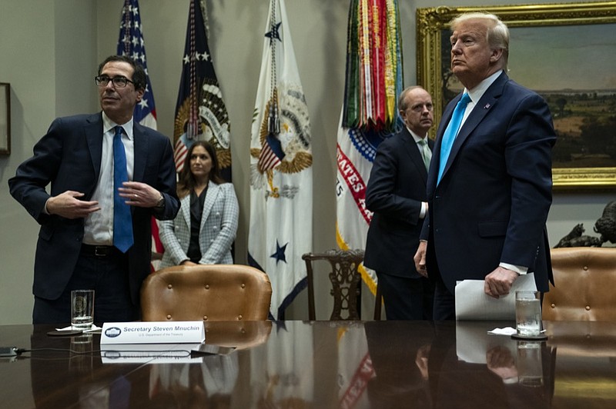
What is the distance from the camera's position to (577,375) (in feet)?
3.89

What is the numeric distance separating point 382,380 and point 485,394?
180 mm

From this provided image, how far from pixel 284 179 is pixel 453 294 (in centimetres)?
279

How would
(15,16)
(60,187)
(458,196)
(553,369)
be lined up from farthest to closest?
(15,16)
(60,187)
(458,196)
(553,369)

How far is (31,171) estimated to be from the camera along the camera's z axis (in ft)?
9.14

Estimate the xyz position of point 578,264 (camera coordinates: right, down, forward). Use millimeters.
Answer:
(873, 193, 2334)

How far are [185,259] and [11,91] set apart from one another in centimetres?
172

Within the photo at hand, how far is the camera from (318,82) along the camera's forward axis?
17.8 feet

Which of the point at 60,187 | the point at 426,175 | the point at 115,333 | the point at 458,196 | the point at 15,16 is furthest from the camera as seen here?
the point at 15,16

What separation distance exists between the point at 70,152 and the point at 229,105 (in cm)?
275

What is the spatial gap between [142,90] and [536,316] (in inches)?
76.9

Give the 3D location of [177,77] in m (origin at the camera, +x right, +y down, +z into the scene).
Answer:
(-1.00, -0.97, 5.53)

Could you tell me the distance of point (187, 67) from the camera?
5.18 metres

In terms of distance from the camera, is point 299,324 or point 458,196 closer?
point 299,324

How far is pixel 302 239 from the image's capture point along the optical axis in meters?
5.07

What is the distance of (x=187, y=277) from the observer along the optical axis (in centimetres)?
241

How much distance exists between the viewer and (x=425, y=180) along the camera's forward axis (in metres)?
3.71

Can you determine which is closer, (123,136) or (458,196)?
(458,196)

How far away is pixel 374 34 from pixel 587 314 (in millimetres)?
3032

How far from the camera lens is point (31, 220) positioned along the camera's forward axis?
4844mm

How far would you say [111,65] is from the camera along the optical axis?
9.52ft

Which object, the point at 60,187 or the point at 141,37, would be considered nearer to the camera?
the point at 60,187

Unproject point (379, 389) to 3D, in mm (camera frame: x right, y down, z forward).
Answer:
(108, 280, 1096)
